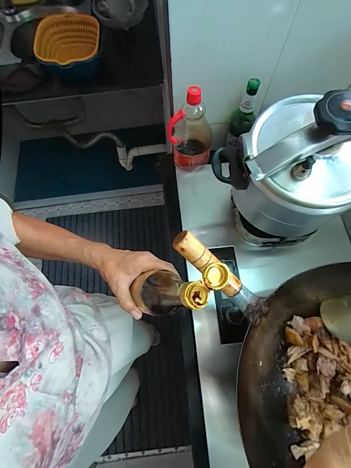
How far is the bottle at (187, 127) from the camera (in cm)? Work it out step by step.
Endpoints: (188, 87), (206, 163)
True size: about 21.3 cm
Size in pixels = sqrt((206 - 188)^2 + (163 - 87)^2) = 78 px
Focal length: about 240 px
Distance from the camera = focal length * true size / size in pixels = 240 * 21.3 / 78 = 65.5 cm
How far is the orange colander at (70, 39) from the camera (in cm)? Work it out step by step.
Endpoints: (33, 40), (99, 40)
True size: about 20.9 cm
Size in pixels = 99 - 33 = 66 px
Distance from the camera = focal length * true size / size in pixels = 240 * 20.9 / 66 = 76.0 cm
